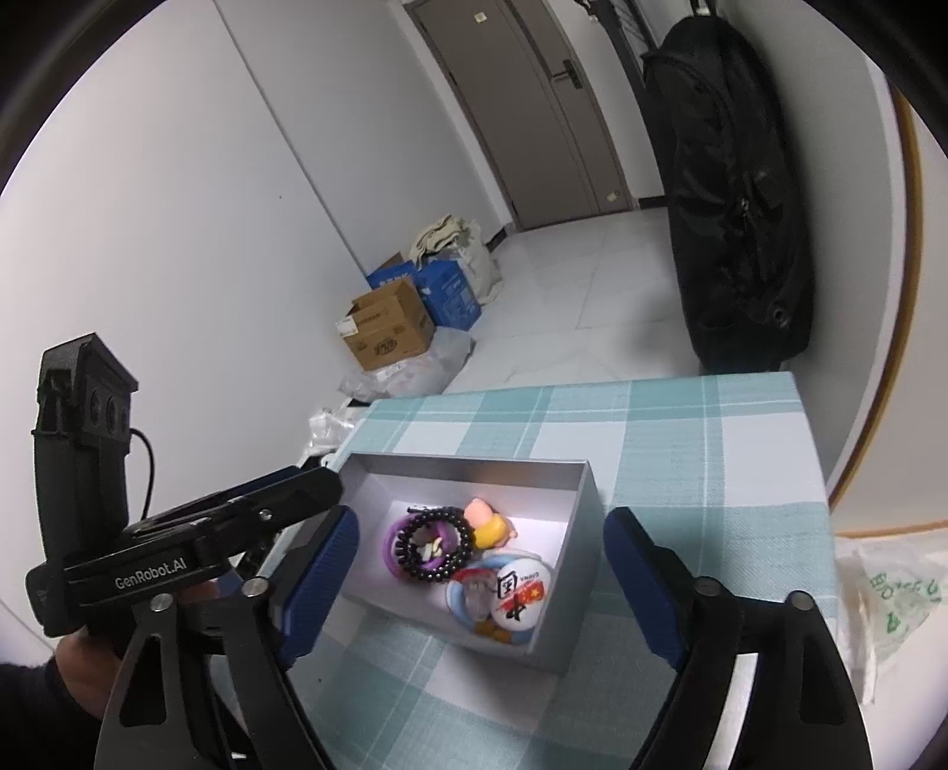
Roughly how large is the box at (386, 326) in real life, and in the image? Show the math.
Real size ≈ 29.0 cm
Edge pixels: (348, 346), (424, 308)
Apparent size = √((424 − 348)² + (346 − 308)²) = 85 px
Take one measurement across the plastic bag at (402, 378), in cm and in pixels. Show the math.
Real size ≈ 43.4 cm
Edge pixels: (360, 400), (471, 343)
Apparent size = √((471 − 360)² + (400 − 343)²) = 125 px
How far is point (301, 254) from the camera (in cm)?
107.4
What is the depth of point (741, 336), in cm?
32.7
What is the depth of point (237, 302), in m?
0.894
